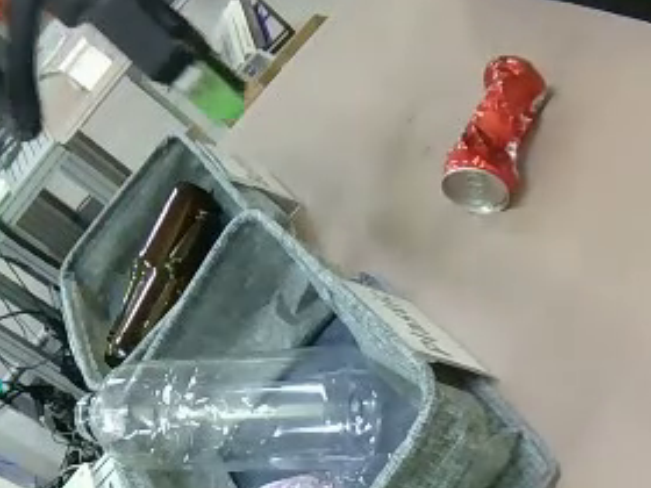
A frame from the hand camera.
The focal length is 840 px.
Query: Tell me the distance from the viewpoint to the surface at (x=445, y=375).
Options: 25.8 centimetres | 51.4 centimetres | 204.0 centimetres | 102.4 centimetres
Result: 51.4 centimetres
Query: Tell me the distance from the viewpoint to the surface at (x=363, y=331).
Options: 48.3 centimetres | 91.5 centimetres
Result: 48.3 centimetres
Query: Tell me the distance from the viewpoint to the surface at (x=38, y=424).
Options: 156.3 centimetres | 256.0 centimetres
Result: 256.0 centimetres
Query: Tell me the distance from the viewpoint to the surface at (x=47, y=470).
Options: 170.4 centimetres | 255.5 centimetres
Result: 255.5 centimetres
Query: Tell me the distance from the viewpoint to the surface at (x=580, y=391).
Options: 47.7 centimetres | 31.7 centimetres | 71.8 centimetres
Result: 47.7 centimetres
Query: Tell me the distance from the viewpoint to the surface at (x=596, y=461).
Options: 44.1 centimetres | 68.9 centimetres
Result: 44.1 centimetres
